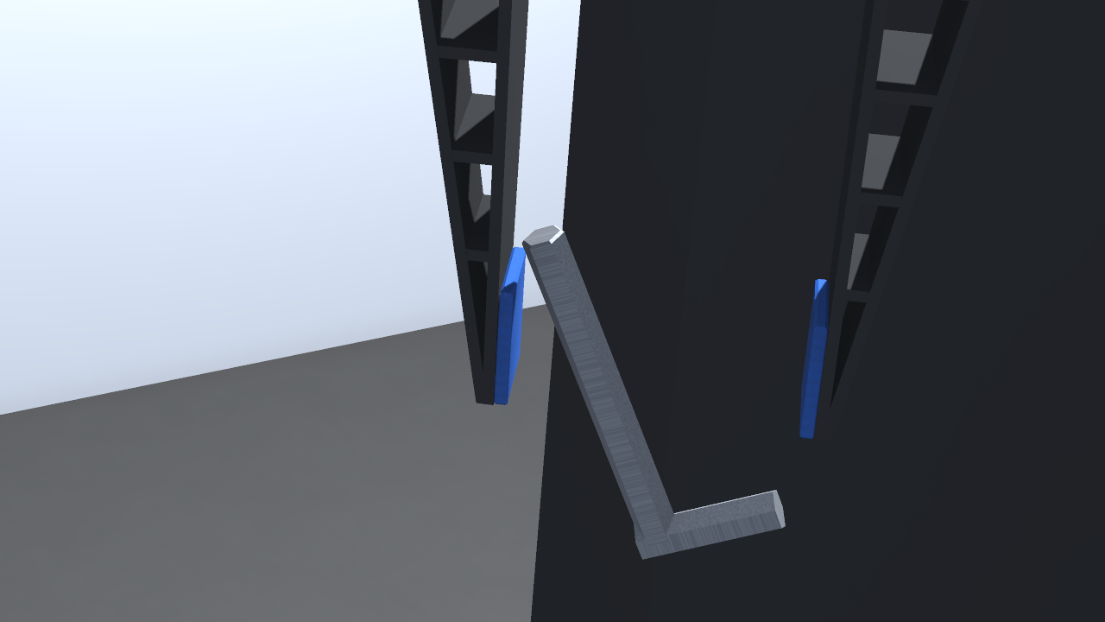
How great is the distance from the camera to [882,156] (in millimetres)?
376

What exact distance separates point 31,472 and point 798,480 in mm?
1683

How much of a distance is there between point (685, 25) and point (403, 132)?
1.88 m

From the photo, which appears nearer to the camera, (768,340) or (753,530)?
(753,530)

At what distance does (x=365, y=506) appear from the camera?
8.026 ft

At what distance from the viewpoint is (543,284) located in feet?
1.27

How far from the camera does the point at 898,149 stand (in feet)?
1.24

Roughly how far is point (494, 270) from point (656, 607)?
526 millimetres

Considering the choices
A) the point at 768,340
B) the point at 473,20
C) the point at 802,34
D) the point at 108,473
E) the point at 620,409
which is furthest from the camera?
the point at 108,473

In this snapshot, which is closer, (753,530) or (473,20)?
(473,20)

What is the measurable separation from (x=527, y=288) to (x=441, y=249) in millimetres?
143

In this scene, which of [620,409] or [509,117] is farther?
[620,409]

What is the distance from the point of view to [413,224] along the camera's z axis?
8.912 feet

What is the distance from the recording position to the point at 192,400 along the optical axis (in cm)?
261.1

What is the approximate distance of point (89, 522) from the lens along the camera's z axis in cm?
238.5

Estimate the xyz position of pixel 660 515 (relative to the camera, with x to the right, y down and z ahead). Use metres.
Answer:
(0.019, 0.036, 0.408)

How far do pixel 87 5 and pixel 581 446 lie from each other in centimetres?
160.5

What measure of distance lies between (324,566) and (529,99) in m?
0.66

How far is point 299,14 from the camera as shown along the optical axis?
99.06 inches

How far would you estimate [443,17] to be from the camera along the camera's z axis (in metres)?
0.36

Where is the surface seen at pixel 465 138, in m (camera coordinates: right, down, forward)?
(-0.014, -0.027, 0.373)

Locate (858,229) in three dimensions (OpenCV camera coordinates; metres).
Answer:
(0.113, -0.030, 0.863)

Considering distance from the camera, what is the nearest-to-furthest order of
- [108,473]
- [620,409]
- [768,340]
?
[620,409], [768,340], [108,473]
